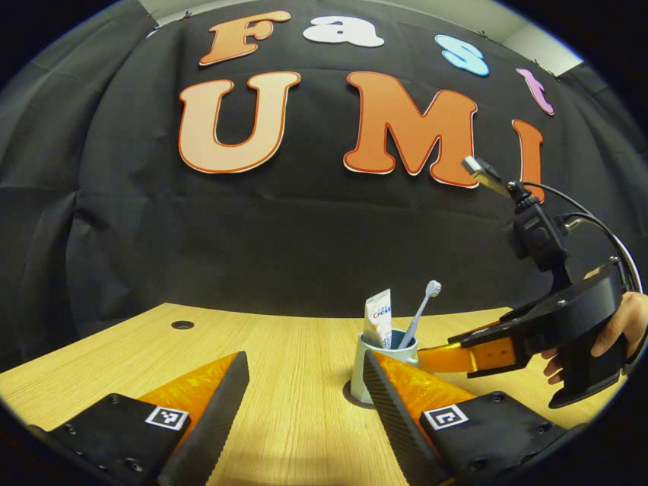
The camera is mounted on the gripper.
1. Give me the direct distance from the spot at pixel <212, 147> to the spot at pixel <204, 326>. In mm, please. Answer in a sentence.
In the real scene, the spot at pixel <212, 147> and the spot at pixel <204, 326> are separated by 484 millimeters, point to point.
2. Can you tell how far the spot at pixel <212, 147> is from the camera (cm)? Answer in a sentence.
The spot at pixel <212, 147> lies at roughly 49.7 centimeters from the camera.
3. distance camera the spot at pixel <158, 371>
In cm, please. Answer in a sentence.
Along the camera's viewing axis, the spot at pixel <158, 371> is 27.8 centimeters out.
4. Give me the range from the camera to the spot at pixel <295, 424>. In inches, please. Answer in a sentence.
Relative to the camera, the spot at pixel <295, 424> sits at a depth of 8.8 inches.
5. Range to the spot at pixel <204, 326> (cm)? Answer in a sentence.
Along the camera's viewing axis, the spot at pixel <204, 326> is 48.7 centimeters out.
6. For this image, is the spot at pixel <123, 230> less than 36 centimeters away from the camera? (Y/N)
N
